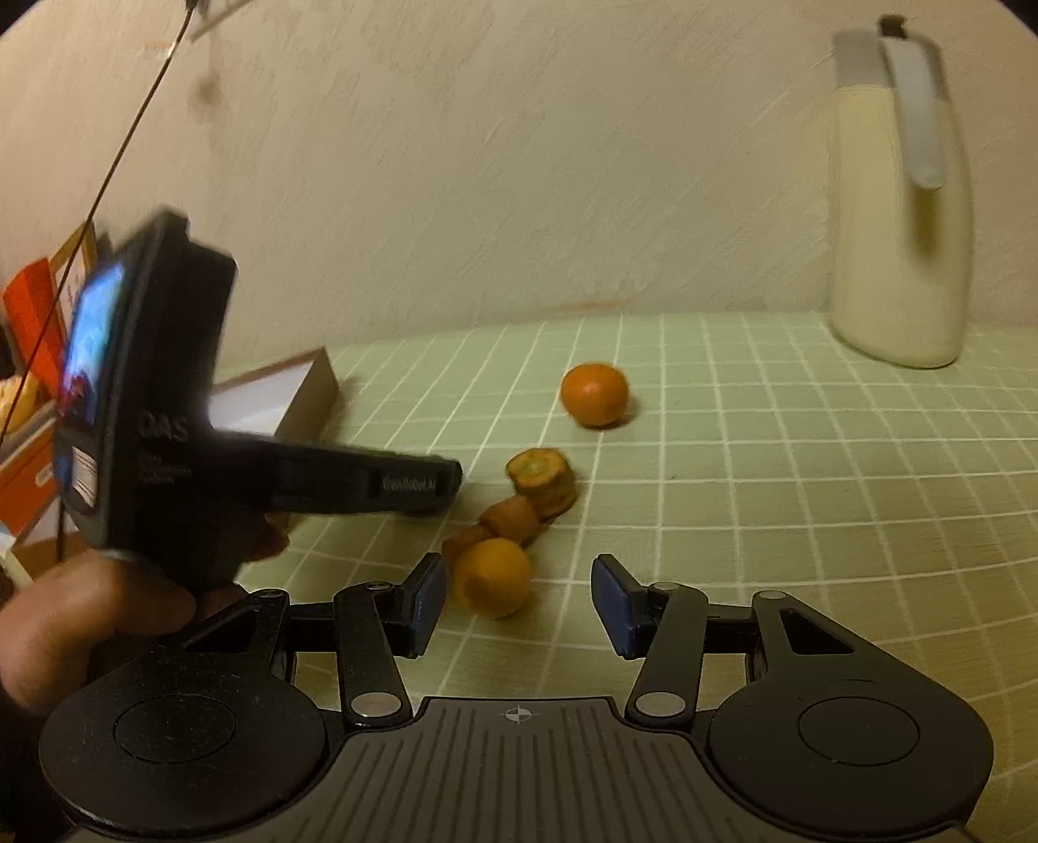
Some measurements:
The small orange at x=592, y=393 measures four centimetres across.
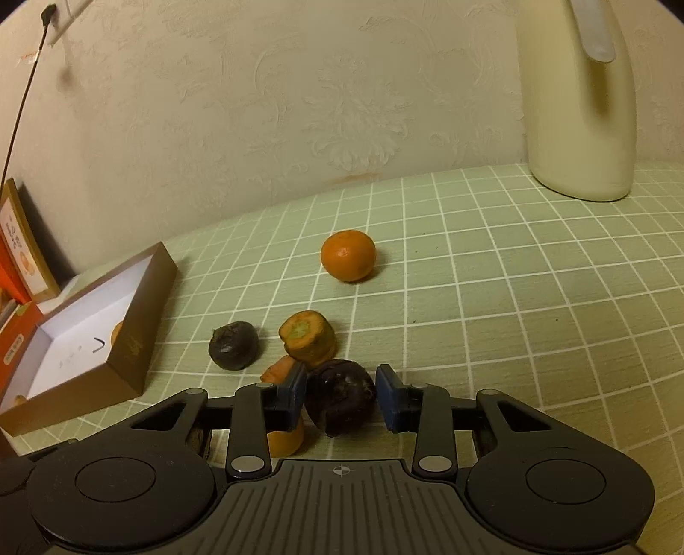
The orange at x=347, y=253 measures four centimetres across.
